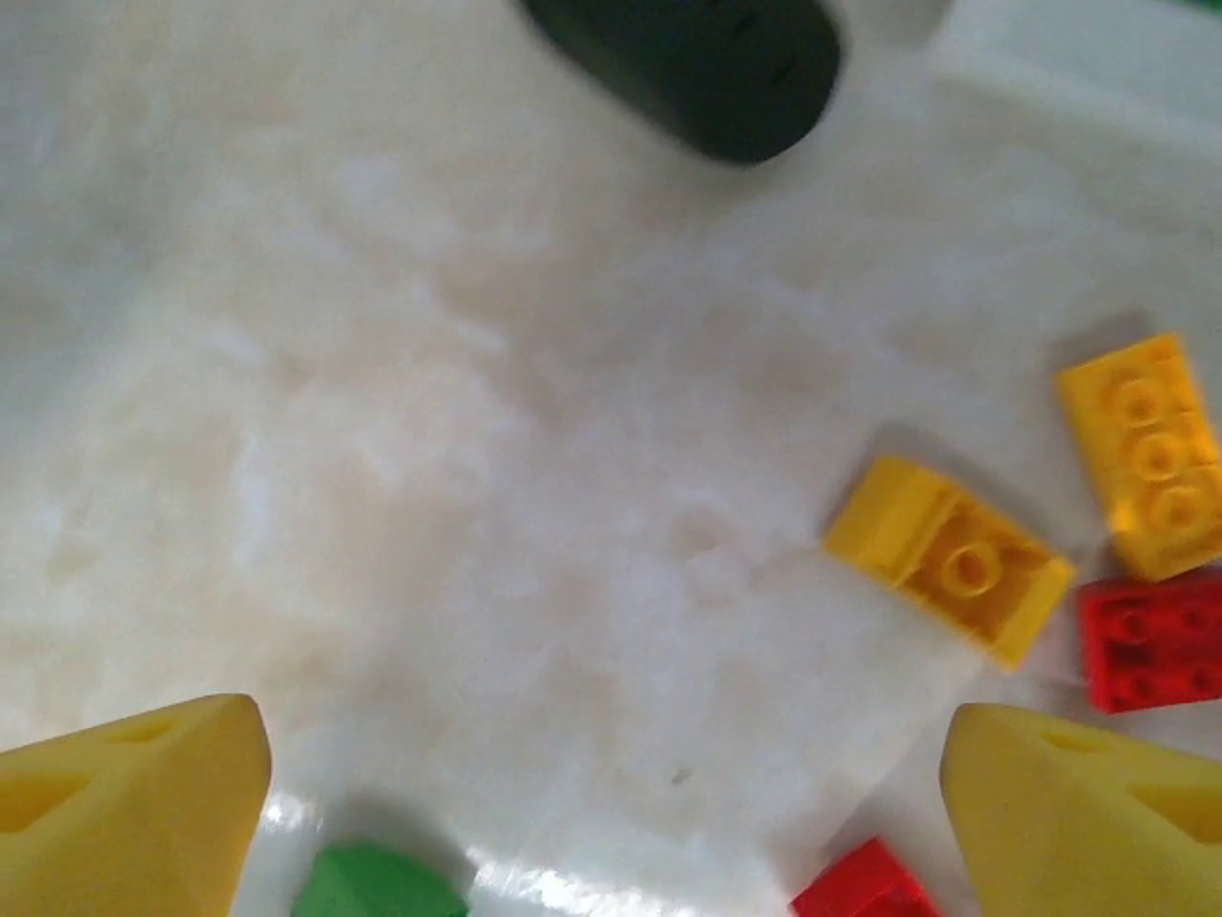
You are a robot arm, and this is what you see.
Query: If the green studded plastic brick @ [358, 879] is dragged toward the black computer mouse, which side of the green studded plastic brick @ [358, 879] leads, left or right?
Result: Right.
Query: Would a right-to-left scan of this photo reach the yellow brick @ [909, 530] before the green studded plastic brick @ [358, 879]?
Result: Yes.
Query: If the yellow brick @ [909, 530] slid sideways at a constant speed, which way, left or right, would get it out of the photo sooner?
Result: Right.
